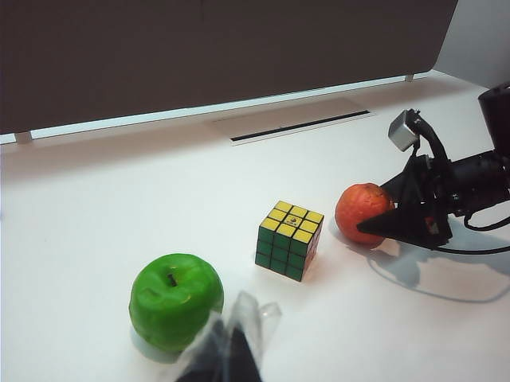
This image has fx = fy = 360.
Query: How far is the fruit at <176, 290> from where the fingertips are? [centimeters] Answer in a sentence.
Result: The distance separating the fruit at <176, 290> from the fingertips is 21.0 cm.
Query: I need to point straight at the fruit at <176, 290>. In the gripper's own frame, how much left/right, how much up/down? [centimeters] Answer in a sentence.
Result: In the end effector's frame, pointing the fingers straight at the fruit at <176, 290> calls for a shift of 6.1 cm to the left and 13.2 cm down.
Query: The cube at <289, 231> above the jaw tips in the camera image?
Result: Yes.
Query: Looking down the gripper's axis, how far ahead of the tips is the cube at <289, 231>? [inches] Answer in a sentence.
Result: Along the tool axis, the cube at <289, 231> sits beyond the tool tip by 9.9 in.
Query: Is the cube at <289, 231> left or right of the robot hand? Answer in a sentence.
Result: From the hand's current position, the cube at <289, 231> is to the right.
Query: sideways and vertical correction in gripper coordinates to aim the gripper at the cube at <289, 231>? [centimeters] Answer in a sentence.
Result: To center the cube at <289, 231> on the tool axis, the gripper moves 3.6 cm to the right and 14.3 cm down.
